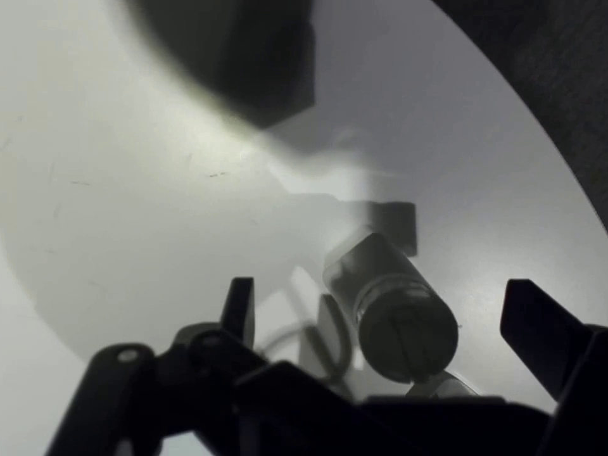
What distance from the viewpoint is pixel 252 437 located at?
0.096m

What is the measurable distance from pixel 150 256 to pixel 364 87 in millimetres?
156

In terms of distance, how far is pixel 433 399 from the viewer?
0.323 ft

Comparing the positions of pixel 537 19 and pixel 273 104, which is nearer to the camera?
pixel 273 104

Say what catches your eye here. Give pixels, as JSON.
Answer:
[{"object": "bottle", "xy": [394, 310]}]

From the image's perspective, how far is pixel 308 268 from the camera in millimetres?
265

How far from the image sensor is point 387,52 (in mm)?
254

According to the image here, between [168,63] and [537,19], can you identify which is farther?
[537,19]

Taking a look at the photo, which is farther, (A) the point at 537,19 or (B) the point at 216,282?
(A) the point at 537,19

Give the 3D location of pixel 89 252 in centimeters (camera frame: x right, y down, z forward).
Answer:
(-12.8, 1.5, 27.4)

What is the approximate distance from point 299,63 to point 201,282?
136 mm

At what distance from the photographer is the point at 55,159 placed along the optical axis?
272 millimetres

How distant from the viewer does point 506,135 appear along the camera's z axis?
9.94 inches

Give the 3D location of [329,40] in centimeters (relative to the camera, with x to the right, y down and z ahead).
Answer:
(1.4, -10.3, 25.5)

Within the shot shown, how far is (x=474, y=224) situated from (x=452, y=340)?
104 millimetres

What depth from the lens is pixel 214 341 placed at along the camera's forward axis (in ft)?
0.368

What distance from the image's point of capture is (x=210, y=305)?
0.888ft

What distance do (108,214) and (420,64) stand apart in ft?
0.643
